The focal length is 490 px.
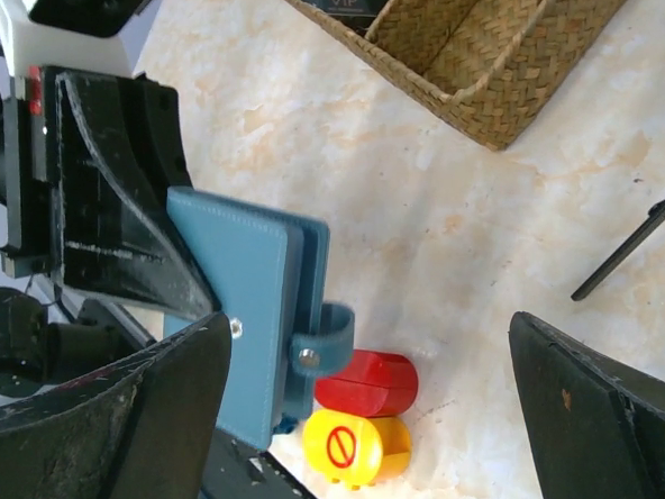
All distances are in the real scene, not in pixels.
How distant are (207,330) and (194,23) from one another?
1.973 ft

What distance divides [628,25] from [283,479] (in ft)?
1.225

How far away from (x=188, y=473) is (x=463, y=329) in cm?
20.7

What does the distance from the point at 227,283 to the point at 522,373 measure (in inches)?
5.11

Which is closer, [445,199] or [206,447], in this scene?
[206,447]

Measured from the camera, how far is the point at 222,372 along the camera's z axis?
0.465 feet

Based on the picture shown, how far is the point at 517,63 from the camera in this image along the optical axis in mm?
246

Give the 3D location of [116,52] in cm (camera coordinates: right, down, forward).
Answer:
(-10.6, -9.8, 25.3)

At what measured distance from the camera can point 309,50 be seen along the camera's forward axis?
0.458 metres

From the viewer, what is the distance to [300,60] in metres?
0.463

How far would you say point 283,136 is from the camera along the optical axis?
453mm

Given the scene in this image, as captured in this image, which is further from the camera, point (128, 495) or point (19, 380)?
point (19, 380)

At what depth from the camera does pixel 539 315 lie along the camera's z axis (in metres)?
0.260

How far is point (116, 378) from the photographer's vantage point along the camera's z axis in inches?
3.74

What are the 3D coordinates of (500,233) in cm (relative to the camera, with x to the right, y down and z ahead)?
(10.3, -1.0, 28.7)

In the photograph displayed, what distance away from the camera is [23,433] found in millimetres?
65

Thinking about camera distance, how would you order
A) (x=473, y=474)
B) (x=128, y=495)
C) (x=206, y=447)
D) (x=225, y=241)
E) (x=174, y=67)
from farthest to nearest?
(x=174, y=67), (x=473, y=474), (x=225, y=241), (x=206, y=447), (x=128, y=495)

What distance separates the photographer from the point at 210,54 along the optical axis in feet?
1.910

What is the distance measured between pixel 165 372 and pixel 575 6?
26.3cm

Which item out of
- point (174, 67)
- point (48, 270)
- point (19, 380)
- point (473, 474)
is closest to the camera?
point (48, 270)

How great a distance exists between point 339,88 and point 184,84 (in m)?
0.270

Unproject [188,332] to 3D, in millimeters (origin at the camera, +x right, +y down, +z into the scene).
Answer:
(-35, 20, 123)

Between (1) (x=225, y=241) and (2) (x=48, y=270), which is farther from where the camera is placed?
(2) (x=48, y=270)
